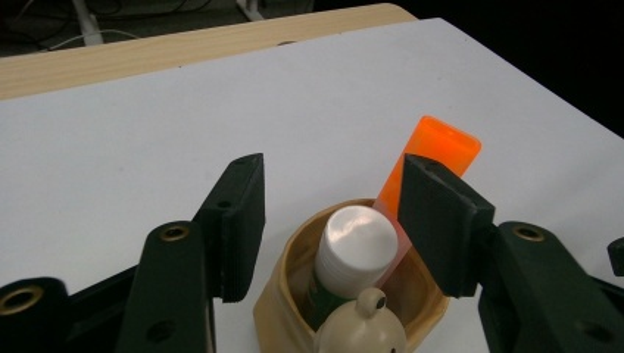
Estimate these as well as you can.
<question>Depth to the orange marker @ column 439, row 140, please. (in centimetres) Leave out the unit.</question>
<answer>11.5</answer>
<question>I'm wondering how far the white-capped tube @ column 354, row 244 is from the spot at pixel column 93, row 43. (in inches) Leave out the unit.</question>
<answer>60.8</answer>
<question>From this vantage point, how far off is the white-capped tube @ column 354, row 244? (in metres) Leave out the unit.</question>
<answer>0.108</answer>
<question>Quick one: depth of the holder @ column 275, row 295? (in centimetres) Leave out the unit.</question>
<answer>12.8</answer>
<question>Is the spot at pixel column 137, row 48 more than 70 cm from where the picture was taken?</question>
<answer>no</answer>
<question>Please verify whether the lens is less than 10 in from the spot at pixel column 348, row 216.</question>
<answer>yes</answer>
